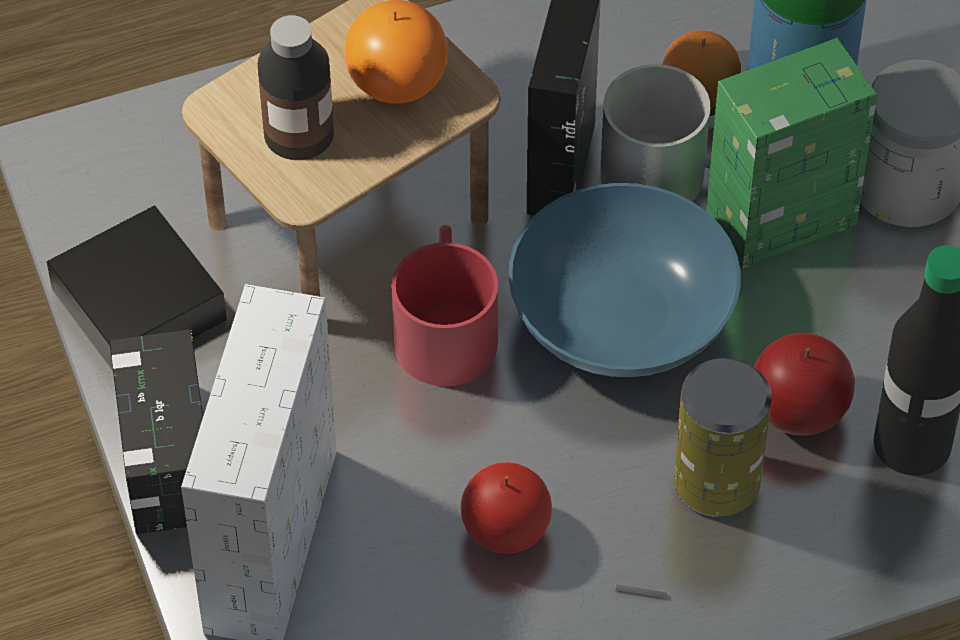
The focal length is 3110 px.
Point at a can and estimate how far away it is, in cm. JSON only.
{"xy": [722, 436], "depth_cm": 225.4}
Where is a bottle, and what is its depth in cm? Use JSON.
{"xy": [295, 91], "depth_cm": 229.2}
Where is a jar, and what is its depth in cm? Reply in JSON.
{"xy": [914, 145], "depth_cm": 242.2}
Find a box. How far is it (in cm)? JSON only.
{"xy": [562, 101], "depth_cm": 239.1}
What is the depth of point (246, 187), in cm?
234.6
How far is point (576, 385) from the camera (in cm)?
241.8
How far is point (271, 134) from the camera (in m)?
2.344
